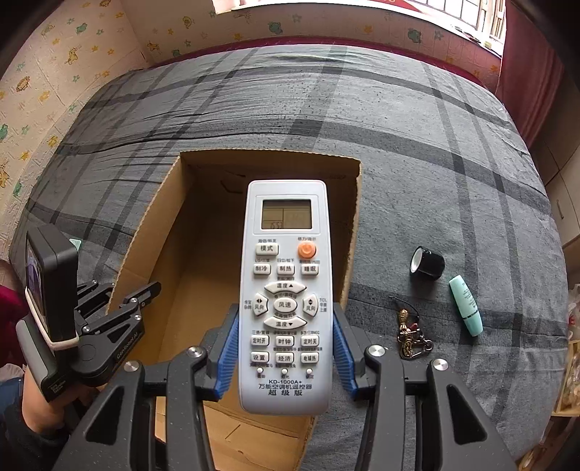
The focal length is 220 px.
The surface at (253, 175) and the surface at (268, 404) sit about 9.0 inches from each other.
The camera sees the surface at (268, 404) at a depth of 3.6 inches.
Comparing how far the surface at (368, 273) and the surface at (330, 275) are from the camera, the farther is the surface at (368, 273).
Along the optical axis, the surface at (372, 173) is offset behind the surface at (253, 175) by 2.6 inches.
